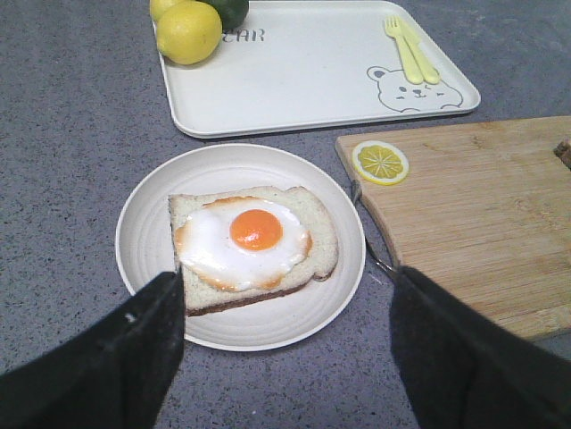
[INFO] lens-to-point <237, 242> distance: 34.5 cm
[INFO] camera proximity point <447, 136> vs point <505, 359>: point <505, 359>
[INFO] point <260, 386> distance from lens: 30.4 cm
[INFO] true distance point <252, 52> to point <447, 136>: 26.5 cm
